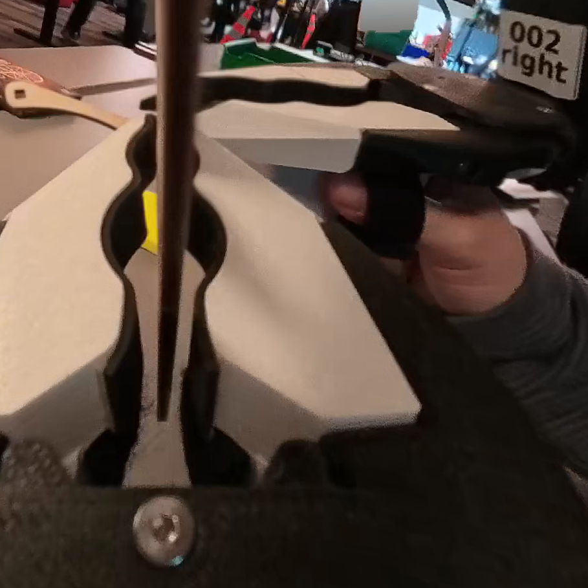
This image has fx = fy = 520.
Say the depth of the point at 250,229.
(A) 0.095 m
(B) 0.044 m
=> A
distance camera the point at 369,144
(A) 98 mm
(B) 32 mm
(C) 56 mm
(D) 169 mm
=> D
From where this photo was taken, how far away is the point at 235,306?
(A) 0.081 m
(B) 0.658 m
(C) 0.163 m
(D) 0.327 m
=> A
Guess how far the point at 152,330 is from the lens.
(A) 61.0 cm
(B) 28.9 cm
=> B
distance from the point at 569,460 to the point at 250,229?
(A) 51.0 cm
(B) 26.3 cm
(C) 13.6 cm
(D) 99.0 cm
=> B
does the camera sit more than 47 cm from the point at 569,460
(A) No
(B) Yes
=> A
